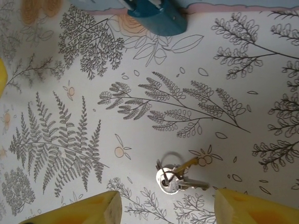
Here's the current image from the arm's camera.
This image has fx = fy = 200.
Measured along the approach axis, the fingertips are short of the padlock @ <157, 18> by 4.5 centimetres.
